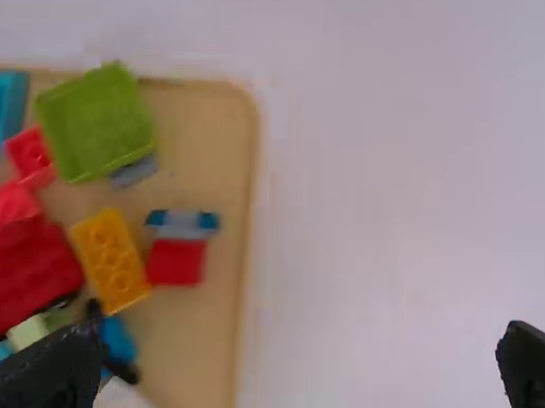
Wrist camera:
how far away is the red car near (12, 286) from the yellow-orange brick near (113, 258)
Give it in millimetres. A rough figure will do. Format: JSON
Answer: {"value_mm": 63}
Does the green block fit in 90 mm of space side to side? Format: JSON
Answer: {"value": true}
